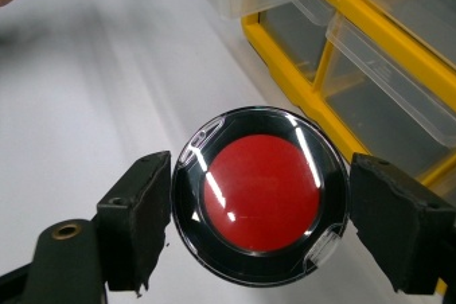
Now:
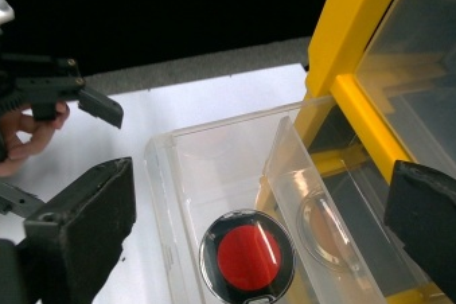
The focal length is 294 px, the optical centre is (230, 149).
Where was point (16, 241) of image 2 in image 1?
[21, 81]
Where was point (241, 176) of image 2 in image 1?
out of view
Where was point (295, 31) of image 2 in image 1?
out of view
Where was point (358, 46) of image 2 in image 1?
out of view
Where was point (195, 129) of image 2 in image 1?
out of view
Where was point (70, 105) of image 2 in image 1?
out of view
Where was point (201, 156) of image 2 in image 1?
out of view
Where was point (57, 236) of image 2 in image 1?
on the gripper
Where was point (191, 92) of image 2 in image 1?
out of view
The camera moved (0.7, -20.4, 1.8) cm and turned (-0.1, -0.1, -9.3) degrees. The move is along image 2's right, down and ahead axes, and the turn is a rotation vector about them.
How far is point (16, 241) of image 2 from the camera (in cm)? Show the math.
In image 1: (21, 81)
Lens distortion: small
Corrected for the turn = (21, 81) rotated by (0.1, 0.1, 9.3) degrees = (35, 48)
Parallax in y = 48 − 241 = -193 px
Pixels from centre = 48 − 149 = -101 px
Depth = (focal length × move down − pixels from centre × move ahead) / parallax = (294 × (-20.4) − (-101) × 1.8) / (-193) = (-5997.6 − (-181.8)) / (-193) = -5815.8 / (-193) = 30.1 cm
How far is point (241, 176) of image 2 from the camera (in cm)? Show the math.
In image 1: out of view, so can't triangulate
Estimated depth ≈ 21.5 cm
